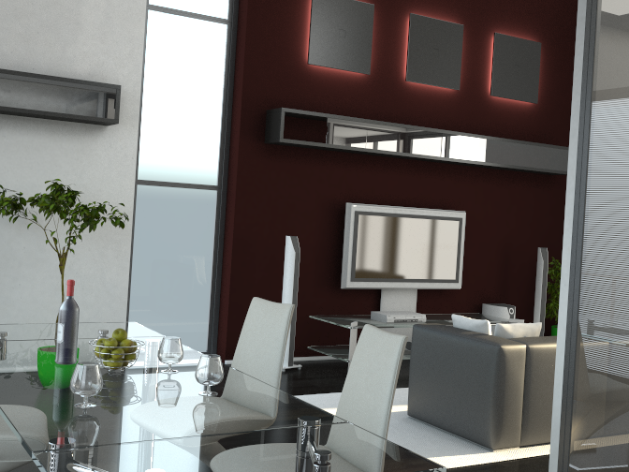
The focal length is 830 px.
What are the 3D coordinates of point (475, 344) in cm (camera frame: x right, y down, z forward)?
(100, 68, 515)

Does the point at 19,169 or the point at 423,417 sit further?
the point at 19,169

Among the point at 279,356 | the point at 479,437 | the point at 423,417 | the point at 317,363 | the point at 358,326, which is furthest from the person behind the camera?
the point at 317,363

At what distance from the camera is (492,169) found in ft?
29.0

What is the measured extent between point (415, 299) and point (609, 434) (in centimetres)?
505

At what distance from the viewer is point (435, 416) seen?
17.9 ft

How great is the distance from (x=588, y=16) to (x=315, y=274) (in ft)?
15.5

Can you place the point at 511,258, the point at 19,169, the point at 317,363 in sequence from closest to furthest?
1. the point at 19,169
2. the point at 317,363
3. the point at 511,258

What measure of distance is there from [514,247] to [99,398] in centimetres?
691

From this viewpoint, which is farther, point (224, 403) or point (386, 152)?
point (386, 152)

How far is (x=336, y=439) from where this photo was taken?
241 cm

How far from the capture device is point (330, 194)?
7879 mm

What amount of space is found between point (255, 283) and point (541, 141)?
148 inches

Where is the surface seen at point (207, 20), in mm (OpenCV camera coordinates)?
(-949, -1919, 7416)

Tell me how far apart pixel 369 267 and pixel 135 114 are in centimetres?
257

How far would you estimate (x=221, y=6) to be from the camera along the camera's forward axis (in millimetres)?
7473

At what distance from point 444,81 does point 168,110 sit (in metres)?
2.85

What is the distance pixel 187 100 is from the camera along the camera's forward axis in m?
7.37

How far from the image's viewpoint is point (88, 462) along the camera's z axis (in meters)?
2.10

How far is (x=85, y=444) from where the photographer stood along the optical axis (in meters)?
2.25

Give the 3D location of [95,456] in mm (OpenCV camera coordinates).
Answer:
(-551, 555, 2151)

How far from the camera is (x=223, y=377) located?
3.20 meters
